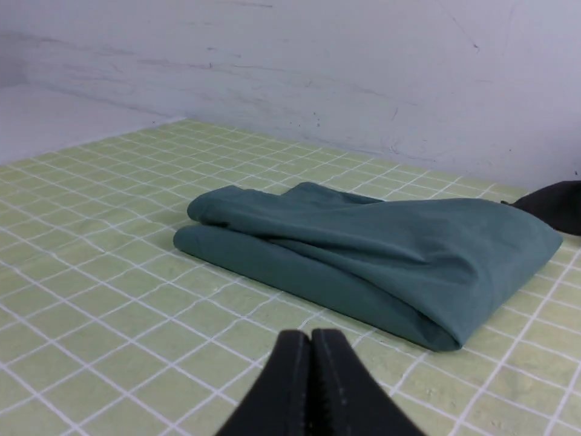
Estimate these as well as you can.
larger camera distance pixel (146,64) or pixel (339,180)	pixel (146,64)
direct distance pixel (121,128)–pixel (579,153) (inches)	29.3
pixel (213,229) depth value (inches)	22.0
more distant: pixel (121,128) or pixel (229,336)	pixel (121,128)
measured distance pixel (146,64) to pixel (92,62) (inches)	7.1
